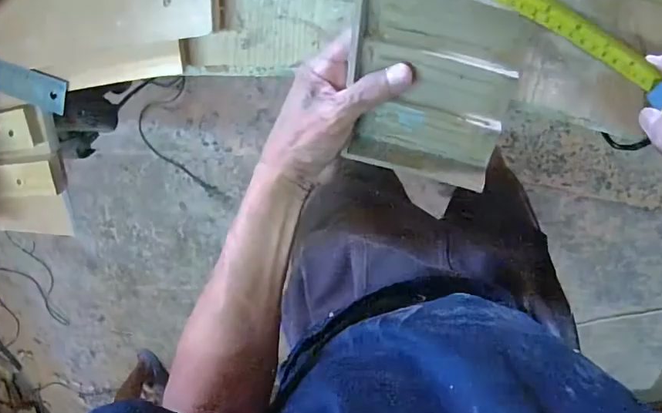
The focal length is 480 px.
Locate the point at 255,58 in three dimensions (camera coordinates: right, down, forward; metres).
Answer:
(-0.068, -0.135, 0.413)

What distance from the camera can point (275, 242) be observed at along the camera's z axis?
37.5 centimetres

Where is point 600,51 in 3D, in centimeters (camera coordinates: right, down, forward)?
(18.2, -11.7, 28.3)

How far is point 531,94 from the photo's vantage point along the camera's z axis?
1.255 ft

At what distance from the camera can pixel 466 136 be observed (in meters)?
0.36

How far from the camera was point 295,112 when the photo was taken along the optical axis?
360mm

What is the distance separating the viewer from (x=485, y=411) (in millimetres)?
220

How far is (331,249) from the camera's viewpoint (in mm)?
550

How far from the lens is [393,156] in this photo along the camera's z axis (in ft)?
1.34

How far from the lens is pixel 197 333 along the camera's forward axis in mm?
349

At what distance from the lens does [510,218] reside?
67.1 centimetres
